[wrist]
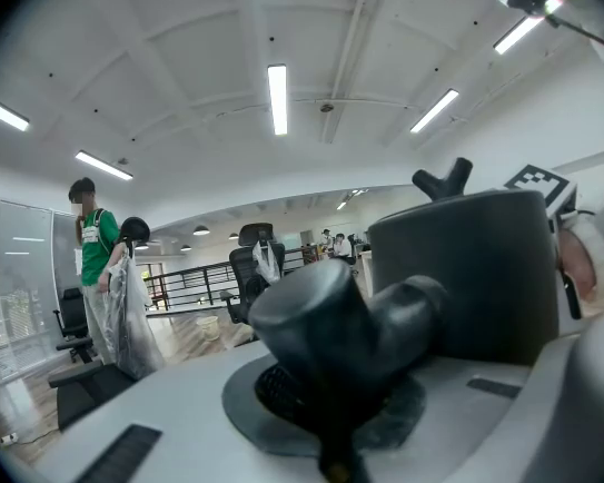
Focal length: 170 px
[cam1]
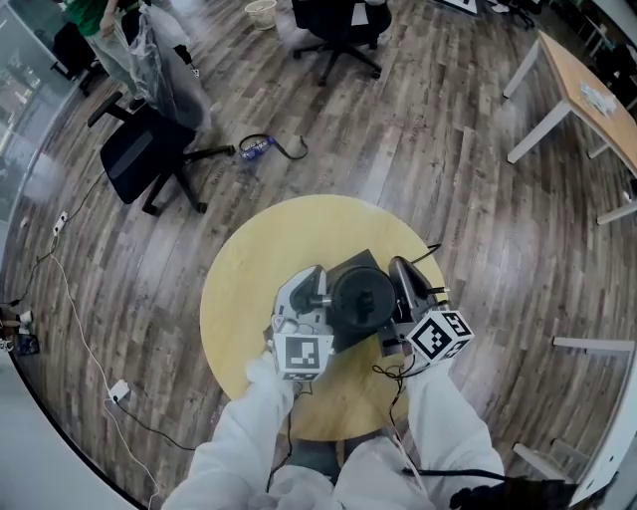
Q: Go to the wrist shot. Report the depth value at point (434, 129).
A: 2.94 m.
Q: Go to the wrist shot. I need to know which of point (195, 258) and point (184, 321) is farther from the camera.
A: Point (195, 258).
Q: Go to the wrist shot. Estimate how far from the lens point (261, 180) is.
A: 3.70 m.
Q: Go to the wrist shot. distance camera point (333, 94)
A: 2.40 m.
